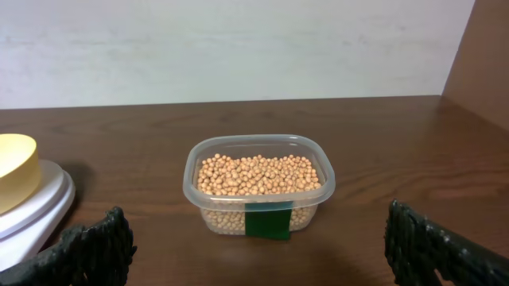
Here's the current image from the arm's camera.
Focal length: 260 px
The yellow scoop near 20,171 lies ahead of the gripper tips, along the gripper axis, by 15 centimeters.
Seen from the wrist camera, the yellow scoop near 20,171 is offset from the fingertips by 24 centimeters left.
The fingertips would come level with the white scale near 29,222 after a forward move of 13 centimeters.
Laterally, the white scale near 29,222 lies away from the gripper tips by 23 centimeters left.
